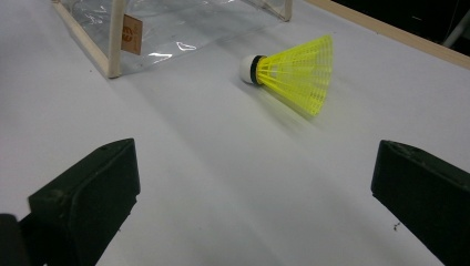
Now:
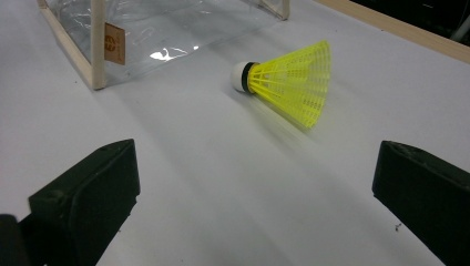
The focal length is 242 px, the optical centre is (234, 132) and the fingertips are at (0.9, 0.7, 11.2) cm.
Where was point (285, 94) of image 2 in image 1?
[291, 84]
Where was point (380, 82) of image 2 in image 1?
[378, 80]
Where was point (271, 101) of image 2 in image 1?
[277, 92]
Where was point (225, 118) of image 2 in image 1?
[235, 106]
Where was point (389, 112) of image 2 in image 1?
[387, 107]
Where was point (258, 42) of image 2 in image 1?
[263, 40]
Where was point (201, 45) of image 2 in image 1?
[209, 41]
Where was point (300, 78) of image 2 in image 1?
[305, 70]
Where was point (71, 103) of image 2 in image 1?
[87, 90]
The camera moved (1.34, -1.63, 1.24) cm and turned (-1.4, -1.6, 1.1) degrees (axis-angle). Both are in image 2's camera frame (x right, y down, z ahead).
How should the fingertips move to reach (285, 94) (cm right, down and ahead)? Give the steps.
Match in image 1: (291, 84)
Lens distortion: small
Corrected for the turn = (291, 84) rotated by (1.4, 1.6, -1.1) degrees = (297, 76)
Parallax in y = 76 - 94 = -18 px
Pixels from centre = 76 - 132 = -56 px
Depth = (focal length · move down - pixels from centre · move ahead) / parallax = (242 · (-1.63) - (-56) · 1.24) / (-18) = (-394.46 - (-69.44)) / (-18) = -325.02 / (-18) = 18.1 cm
Right of the camera = (x - centre x) · depth / focal length = (285 - 234) · 18.1 / 242 = 3.8 cm
Down from the camera = (y - centre y) · depth / focal length = (94 - 132) · 18.1 / 242 = -2.8 cm
From the fingertips = (right, down, depth) - fingertips = (3.8, -2.8, 18.1) - (0.9, 0.7, 11.2) = (2.9, -3.5, 6.9) cm
Between the fingers? no
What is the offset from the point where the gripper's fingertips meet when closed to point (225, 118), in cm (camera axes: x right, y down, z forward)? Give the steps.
Match in image 1: (235, 106)
Lens distortion: small
Corrected for the turn = (235, 106) rotated by (1.4, 1.6, -1.1) degrees = (241, 100)
Parallax in y = 100 - 118 = -18 px
Pixels from centre = 100 - 132 = -32 px
Depth = (focal length · move down - pixels from centre · move ahead) / parallax = (242 · (-1.63) - (-32) · 1.24) / (-18) = (-394.46 - (-39.68)) / (-18) = -354.78 / (-18) = 19.7 cm
Right of the camera = (x - centre x) · depth / focal length = (225 - 234) · 19.7 / 242 = -0.7 cm
Down from the camera = (y - centre y) · depth / focal length = (118 - 132) · 19.7 / 242 = -1.1 cm
From the fingertips = (right, down, depth) - fingertips = (-0.7, -1.1, 19.7) - (0.9, 0.7, 11.2) = (-1.6, -1.8, 8.5) cm
Between the fingers? no
